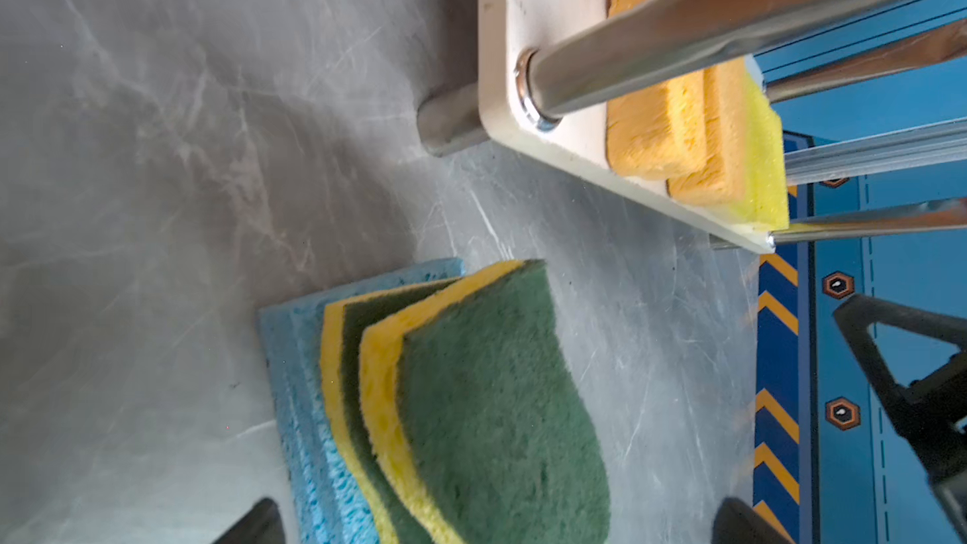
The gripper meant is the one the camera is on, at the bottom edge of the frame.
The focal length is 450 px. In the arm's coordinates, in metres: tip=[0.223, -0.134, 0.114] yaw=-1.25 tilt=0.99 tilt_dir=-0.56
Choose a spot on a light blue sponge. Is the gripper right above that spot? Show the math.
Light blue sponge: at (338, 526)
Spot straight below the gripper: (392, 489)
Offset right in the picture ≈ 0.011 m, ignoring height (the point only appears left of the landing spot because of the viewpoint)
Offset up in the picture ≈ -0.024 m
Picture right, in the arm's axes = (cos(yaw), sin(yaw)) = (cos(-1.25), sin(-1.25)) = (0.315, -0.949)
Picture up, in the arm's axes = (-sin(yaw), cos(yaw)) = (0.949, 0.315)
Move = offset right · picture right + offset up · picture up = 0.011 · (0.315, -0.949) + (-0.024) · (0.949, 0.315) = (-0.019, -0.018) m
Goal = tip + move = (0.223, -0.134) + (-0.019, -0.018) = (0.204, -0.152) m
Distance to move = √((-0.019)² + (-0.018)²) = 0.026 m
Lined up (within 0.02 m)? 0.026 ≥ 0.02, so no
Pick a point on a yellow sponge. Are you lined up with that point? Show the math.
Yellow sponge: at (656, 132)
Spot straight below the gripper: (392, 489)
Offset right in the picture ≈ 0.120 m
Offset up in the picture ≈ 0.119 m
Picture right, in the arm's axes = (cos(yaw), sin(yaw)) = (cos(-1.25), sin(-1.25)) = (0.315, -0.949)
Picture up, in the arm's axes = (-sin(yaw), cos(yaw)) = (0.949, 0.315)
Move = offset right · picture right + offset up · picture up = 0.120 · (0.315, -0.949) + 0.119 · (0.949, 0.315) = (0.151, -0.076) m
Goal = tip + move = (0.223, -0.134) + (0.151, -0.076) = (0.374, -0.210) m
Distance to move = √(0.151² + (-0.076)²) = 0.169 m
Lined up (within 0.02 m)? 0.169 ≥ 0.02, so no
